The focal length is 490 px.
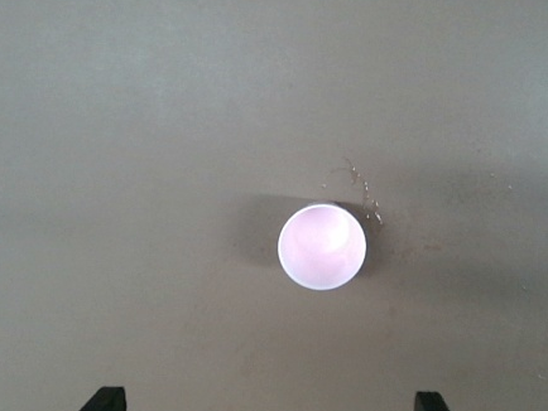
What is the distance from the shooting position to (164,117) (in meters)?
0.504

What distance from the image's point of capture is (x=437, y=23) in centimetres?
46.3

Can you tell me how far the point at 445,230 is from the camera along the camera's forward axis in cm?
49.6

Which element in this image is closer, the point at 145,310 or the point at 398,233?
the point at 398,233

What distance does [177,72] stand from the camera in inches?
19.49

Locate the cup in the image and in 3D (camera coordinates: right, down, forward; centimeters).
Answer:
(323, 247), at (5.1, 4.3, 49.4)

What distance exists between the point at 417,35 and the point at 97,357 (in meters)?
0.486

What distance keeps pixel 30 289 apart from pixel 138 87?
25.6 cm

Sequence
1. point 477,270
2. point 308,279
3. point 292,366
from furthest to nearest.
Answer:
point 292,366 → point 477,270 → point 308,279

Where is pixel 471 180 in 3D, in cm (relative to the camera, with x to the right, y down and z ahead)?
(20.0, -2.5, 48.5)

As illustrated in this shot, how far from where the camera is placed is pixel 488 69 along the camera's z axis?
0.465m

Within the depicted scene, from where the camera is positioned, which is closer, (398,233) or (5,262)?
(398,233)

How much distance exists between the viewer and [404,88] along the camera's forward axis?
0.476m

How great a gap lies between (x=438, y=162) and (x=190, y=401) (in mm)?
385

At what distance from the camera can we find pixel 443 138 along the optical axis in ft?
1.576

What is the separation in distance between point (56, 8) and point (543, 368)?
24.77 inches

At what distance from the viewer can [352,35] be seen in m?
0.472

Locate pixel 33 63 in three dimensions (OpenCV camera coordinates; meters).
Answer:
(-0.239, -0.141, 0.508)
